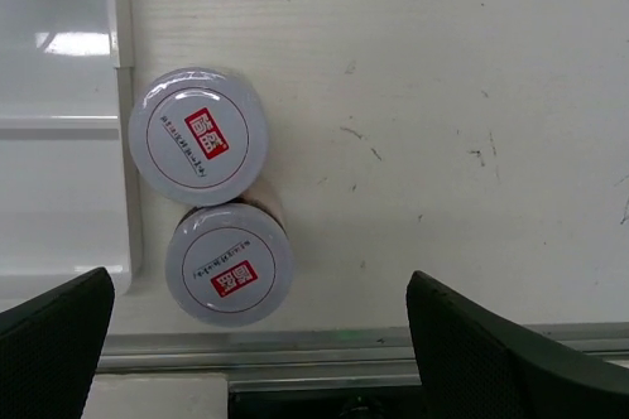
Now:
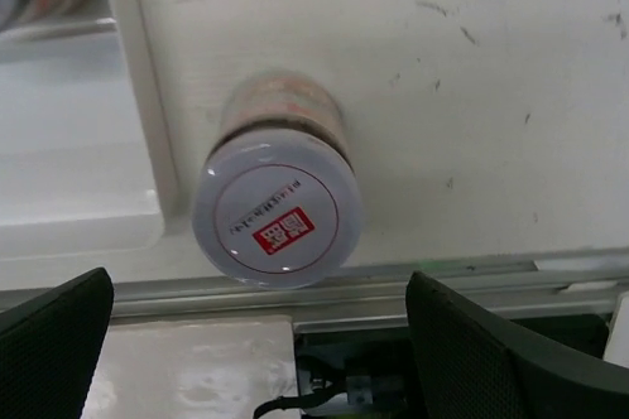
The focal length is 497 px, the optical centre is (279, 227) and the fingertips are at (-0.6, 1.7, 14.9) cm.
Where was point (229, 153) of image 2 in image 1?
[198, 217]
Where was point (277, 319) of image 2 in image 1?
[215, 377]
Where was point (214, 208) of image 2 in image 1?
[183, 258]
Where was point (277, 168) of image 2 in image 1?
[233, 230]
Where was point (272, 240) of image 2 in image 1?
[224, 285]
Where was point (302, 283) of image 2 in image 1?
[244, 326]
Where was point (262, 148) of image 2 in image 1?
[224, 214]
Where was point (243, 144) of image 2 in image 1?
[209, 211]
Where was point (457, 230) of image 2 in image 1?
[368, 304]
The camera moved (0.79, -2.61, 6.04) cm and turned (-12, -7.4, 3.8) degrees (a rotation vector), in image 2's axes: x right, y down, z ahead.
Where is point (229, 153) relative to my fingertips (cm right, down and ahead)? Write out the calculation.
Match in image 1: (198, 217)
Lens distortion: small
Without the rotation = (198, 217) rotated by (12, 7.4, -3.8) degrees = (258, 115)
Parallax in y = 115 - 153 = -38 px
Pixels from centre = 115 - 227 = -112 px
Depth = (focal length * move down - pixels from centre * move ahead) / parallax = (497 * (-2.61) - (-112) * 6.04) / (-38) = (-1297.17 - (-676.48)) / (-38) = -620.69 / (-38) = 16.3 cm
Right of the camera = (x - centre x) * depth / focal length = (229 - 279) * 16.3 / 497 = -1.6 cm
Down from the camera = (y - centre y) * depth / focal length = (153 - 227) * 16.3 / 497 = -2.4 cm
Offset = (right, down, depth) - fingertips = (-1.6, -2.4, 16.3) - (-0.6, 1.7, 14.9) = (-1.0, -4.1, 1.4) cm
Between the fingers? no
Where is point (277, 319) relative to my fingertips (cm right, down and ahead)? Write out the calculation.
Match in image 1: (215, 377)
Lens distortion: small
Without the rotation = (215, 377) rotated by (12, 7.4, -3.8) degrees = (287, 270)
Parallax in y = 270 - 319 = -49 px
Pixels from centre = 270 - 227 = 43 px
Depth = (focal length * move down - pixels from centre * move ahead) / parallax = (497 * (-2.61) - 43 * 6.04) / (-49) = (-1297.17 - 259.72) / (-49) = -1556.89 / (-49) = 31.8 cm
Right of the camera = (x - centre x) * depth / focal length = (277 - 279) * 31.8 / 497 = -0.1 cm
Down from the camera = (y - centre y) * depth / focal length = (319 - 227) * 31.8 / 497 = 5.9 cm
Offset = (right, down, depth) - fingertips = (-0.1, 5.9, 31.8) - (-0.6, 1.7, 14.9) = (0.5, 4.2, 16.9) cm
Between the fingers? no
